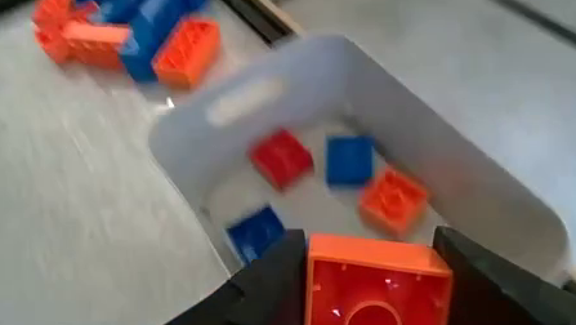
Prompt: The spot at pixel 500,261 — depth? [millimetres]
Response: 81mm

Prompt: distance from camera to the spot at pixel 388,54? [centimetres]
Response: 151.2cm

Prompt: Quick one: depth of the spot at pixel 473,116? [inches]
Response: 51.0in

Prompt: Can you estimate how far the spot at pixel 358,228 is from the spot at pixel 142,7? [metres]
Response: 0.307m

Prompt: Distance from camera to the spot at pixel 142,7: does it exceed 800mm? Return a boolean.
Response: False

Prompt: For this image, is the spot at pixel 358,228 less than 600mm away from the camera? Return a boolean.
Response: True

